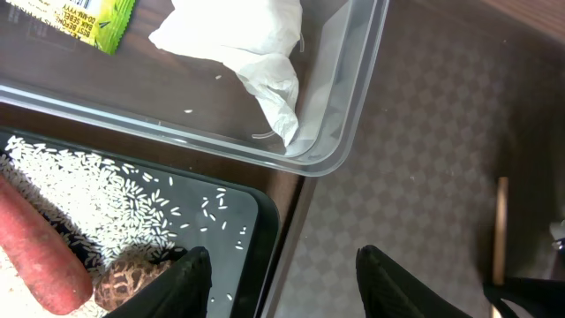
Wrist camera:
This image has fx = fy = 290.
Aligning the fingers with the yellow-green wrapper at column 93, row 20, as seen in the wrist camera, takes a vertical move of 7 centimeters up.
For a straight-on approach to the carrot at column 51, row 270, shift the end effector 14 centimeters to the left and 7 centimeters down.
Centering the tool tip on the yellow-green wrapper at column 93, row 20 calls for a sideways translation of 13 centimeters to the left.
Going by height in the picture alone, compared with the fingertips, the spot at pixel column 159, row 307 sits lower.
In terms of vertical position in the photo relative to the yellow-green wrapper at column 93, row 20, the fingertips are further down.
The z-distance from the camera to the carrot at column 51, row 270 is 18 centimeters.
